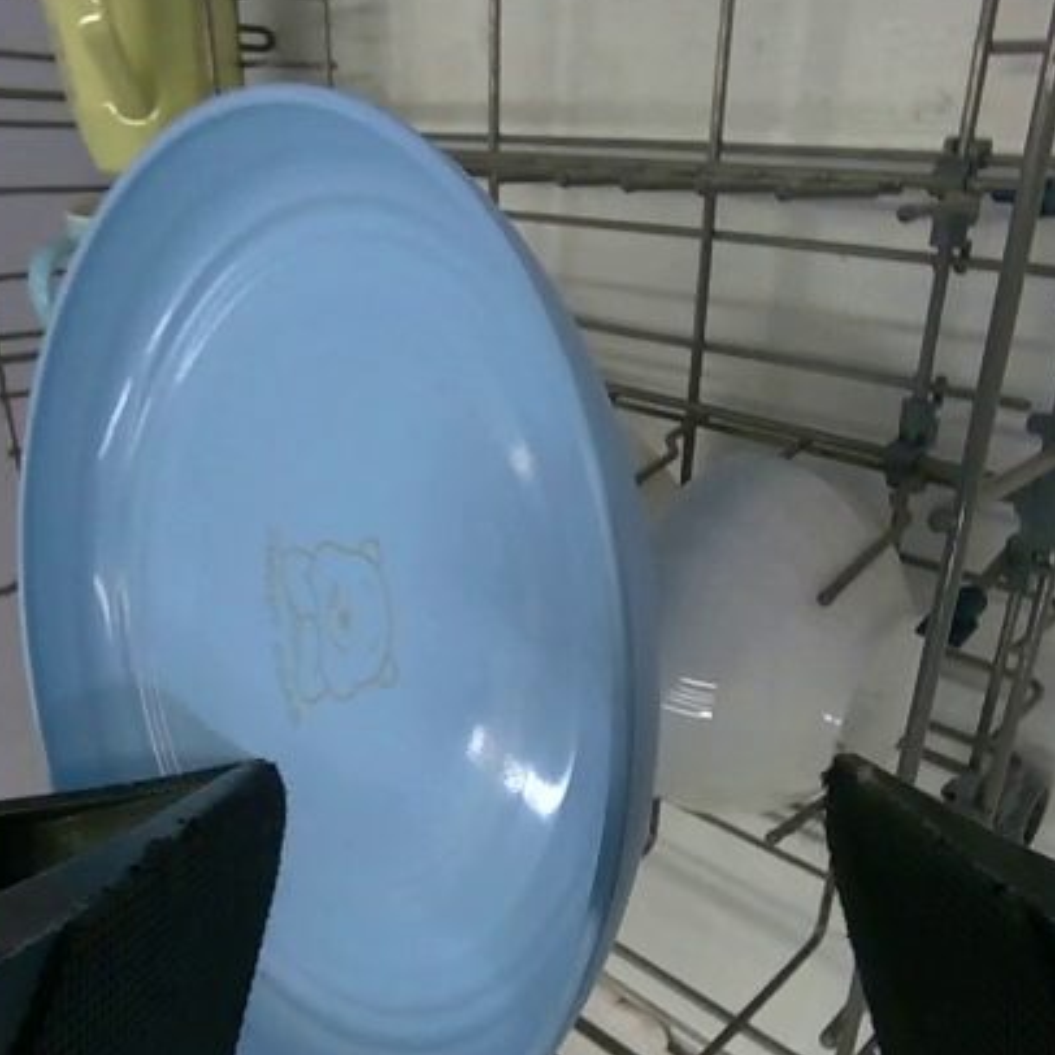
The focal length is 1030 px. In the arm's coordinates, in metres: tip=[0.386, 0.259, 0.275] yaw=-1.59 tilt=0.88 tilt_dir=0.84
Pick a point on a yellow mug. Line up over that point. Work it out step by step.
Yellow mug: at (144, 48)
Where the gripper would land: (1015, 516)
Offset right in the picture: about -0.368 m
Offset up in the picture: about 0.149 m
Picture right, in the arm's axes = (cos(yaw), sin(yaw)) = (cos(-1.59), sin(-1.59)) = (-0.019, -1.000)
Picture up, in the arm's axes = (-sin(yaw), cos(yaw)) = (1.000, -0.019)
Move = offset right * picture right + offset up * picture up = -0.368 * (-0.019, -1.000) + 0.149 * (1.000, -0.019) = (0.156, 0.365) m
Target = tip + move = (0.386, 0.259) + (0.156, 0.365) = (0.542, 0.624) m
Distance to move = sqrt(0.156^2 + 0.365^2) = 0.397 m
Lined up before the move (within 0.02 m)? 0.397 >= 0.02, so no
